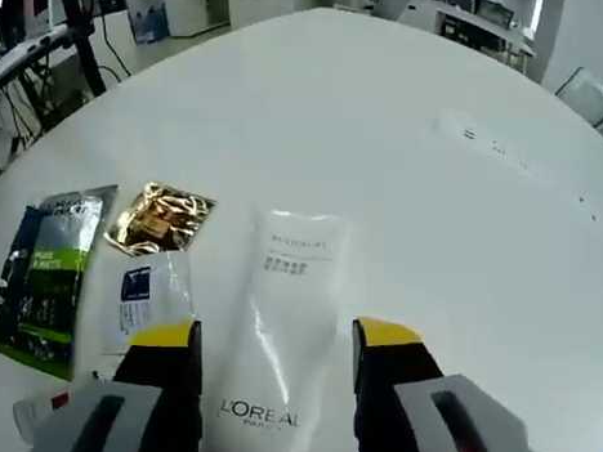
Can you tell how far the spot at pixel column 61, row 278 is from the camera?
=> It's roughly 136 millimetres from the lens.
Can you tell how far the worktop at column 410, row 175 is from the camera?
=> It's roughly 213 millimetres from the lens.
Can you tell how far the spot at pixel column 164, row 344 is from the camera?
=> It's roughly 79 millimetres from the lens.
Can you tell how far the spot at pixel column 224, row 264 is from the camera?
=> It's roughly 161 millimetres from the lens.
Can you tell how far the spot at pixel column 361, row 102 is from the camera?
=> It's roughly 281 millimetres from the lens.
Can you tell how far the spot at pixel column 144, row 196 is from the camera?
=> It's roughly 188 millimetres from the lens.
